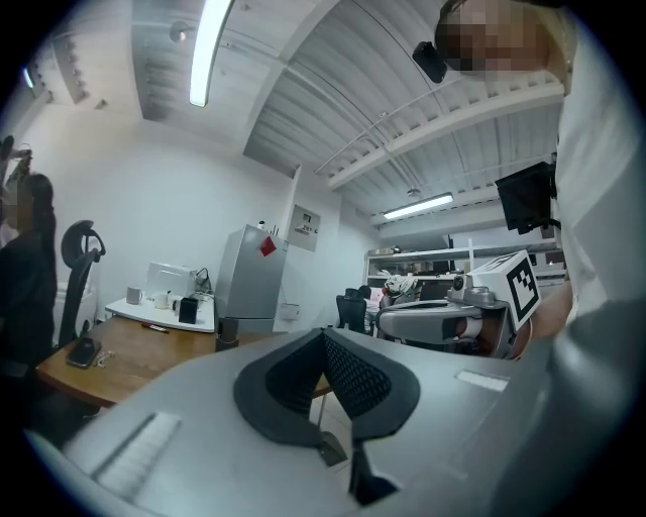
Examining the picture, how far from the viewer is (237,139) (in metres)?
1.74

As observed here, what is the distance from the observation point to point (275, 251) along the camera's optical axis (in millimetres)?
1504

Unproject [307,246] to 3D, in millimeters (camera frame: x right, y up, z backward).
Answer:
(-223, 157, -2207)

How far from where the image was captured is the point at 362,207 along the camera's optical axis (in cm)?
332.7

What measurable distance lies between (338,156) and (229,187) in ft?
5.29

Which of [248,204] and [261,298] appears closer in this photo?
[261,298]

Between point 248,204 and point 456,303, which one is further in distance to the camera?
point 248,204

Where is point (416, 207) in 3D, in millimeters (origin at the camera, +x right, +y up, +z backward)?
(1496, 801, -2146)

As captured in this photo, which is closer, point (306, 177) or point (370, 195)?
point (306, 177)

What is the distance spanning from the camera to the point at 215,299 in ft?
4.71

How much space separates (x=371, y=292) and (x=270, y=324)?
172.8 centimetres

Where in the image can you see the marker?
[153,327]

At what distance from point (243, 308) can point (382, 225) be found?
3.79m

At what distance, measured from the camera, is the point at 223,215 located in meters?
1.69

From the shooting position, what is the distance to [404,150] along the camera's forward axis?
145.4 cm

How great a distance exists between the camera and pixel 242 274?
49.26 inches

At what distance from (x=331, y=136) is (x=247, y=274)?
1.97 metres

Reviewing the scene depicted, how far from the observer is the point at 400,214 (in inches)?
96.19
